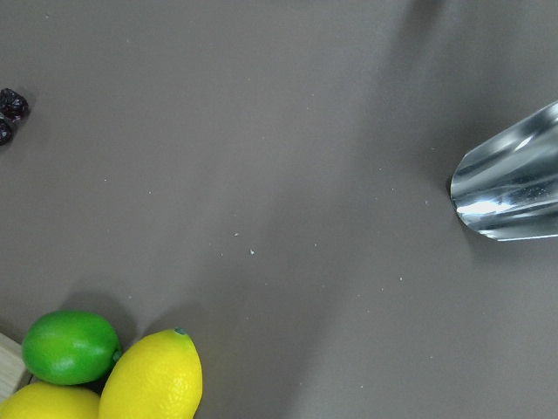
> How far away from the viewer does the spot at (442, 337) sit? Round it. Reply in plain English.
About 30 cm.
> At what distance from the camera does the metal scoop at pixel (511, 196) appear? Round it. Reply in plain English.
30 cm, roughly.
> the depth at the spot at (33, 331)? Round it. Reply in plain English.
29 cm from the camera.
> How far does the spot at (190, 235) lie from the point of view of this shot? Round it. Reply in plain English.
The depth is 33 cm.
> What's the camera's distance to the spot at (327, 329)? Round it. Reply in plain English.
Depth: 31 cm.
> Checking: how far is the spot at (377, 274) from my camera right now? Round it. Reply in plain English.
31 cm.
